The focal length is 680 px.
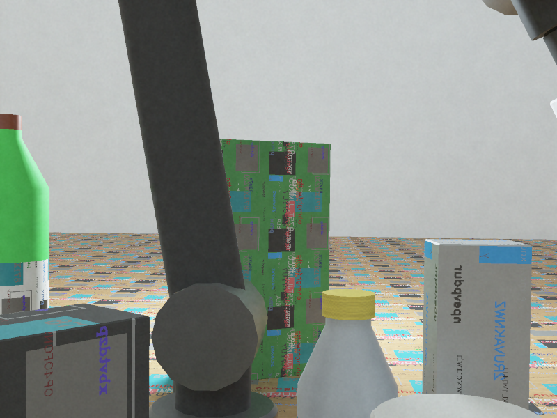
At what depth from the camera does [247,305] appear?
0.582 meters

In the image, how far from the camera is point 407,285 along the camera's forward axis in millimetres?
1717

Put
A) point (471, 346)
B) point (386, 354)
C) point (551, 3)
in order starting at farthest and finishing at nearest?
point (386, 354) > point (551, 3) > point (471, 346)

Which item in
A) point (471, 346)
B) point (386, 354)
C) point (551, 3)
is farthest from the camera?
point (386, 354)

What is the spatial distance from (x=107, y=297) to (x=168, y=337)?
949 mm

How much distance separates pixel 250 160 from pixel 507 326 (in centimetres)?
50.9

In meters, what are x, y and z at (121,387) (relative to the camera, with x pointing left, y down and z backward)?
(0.080, 0.091, -0.346)

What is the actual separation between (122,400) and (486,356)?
0.191m

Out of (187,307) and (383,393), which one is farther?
(187,307)

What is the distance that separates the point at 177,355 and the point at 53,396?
0.869ft

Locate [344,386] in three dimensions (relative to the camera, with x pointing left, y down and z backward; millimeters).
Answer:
(-35, 95, -364)

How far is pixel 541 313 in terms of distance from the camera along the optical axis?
1342 millimetres

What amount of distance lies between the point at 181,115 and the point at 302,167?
0.957ft

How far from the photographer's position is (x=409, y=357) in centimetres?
96.3

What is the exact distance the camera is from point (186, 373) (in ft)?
1.898

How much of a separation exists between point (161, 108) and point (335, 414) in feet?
1.076

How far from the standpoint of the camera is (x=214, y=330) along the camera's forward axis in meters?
0.576

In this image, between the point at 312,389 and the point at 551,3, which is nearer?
the point at 312,389

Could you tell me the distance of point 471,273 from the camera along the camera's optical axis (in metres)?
0.359

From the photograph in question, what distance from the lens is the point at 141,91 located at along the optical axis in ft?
1.964

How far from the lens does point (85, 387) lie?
33.0cm

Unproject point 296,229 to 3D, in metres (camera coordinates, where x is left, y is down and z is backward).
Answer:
(-0.023, 0.026, -0.856)

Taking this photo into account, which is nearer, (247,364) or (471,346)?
(471,346)
